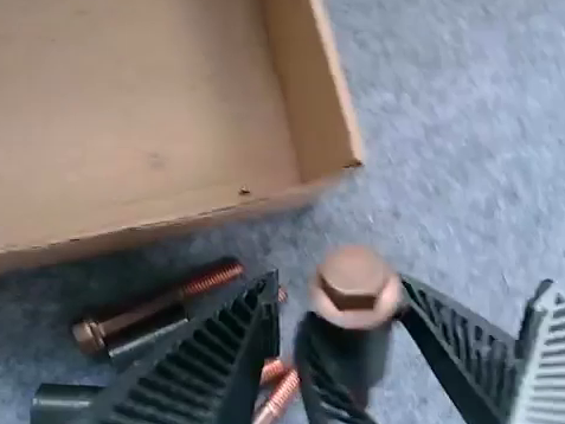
**Question:** I'd like the distance from the camera to the surface at 87,365. Tell me briefly.
**Answer:** It's about 236 millimetres away.

**Question:** I'd like the distance from the camera to the surface at 312,145. Tell me briefly.
**Answer:** It's about 241 millimetres away.

**Question:** I'd like the distance from the camera to the surface at 53,218. Tell me briefly.
**Answer:** It's about 234 millimetres away.

**Question:** I'd like the distance from the camera to the surface at 560,162. Tell me briefly.
**Answer:** It's about 284 millimetres away.

**Question:** I'd like the distance from the camera to the surface at 336,373. Tell me briefly.
**Answer:** It's about 131 millimetres away.

**Question:** I'd like the distance from the camera to the surface at 300,297. Tell me briefly.
**Answer:** It's about 244 millimetres away.

**Question:** 300 millimetres: is the surface at 353,326 farther than that from the camera?
**Answer:** No

